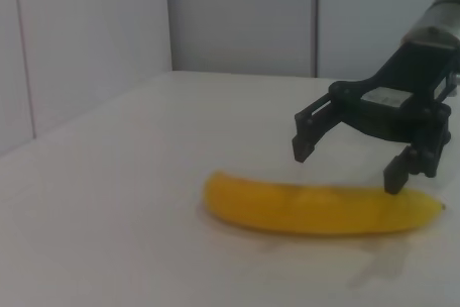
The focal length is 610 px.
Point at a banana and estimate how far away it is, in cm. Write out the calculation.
Position in the image: (268, 206)
Endpoints: (204, 198), (434, 218)
Span in pixels = sqrt((434 - 204)^2 + (218 - 198)^2) = 231 px
Physical span ≈ 18.1 cm
Depth = focal length * physical span / span in pixels = 610 * 18.1 / 231 = 47.8 cm
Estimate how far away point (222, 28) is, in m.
1.02
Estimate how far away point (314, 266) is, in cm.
43.6
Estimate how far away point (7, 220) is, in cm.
54.0
